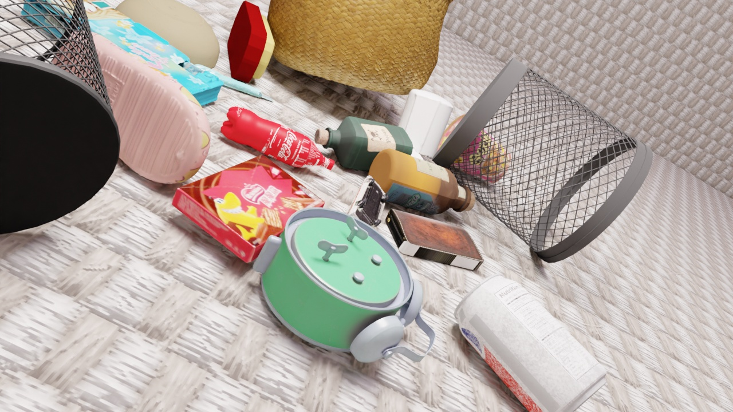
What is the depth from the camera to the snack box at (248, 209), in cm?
50.3
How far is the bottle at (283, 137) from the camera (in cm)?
64.1
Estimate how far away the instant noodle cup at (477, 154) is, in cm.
93.9
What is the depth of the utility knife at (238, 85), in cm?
75.2
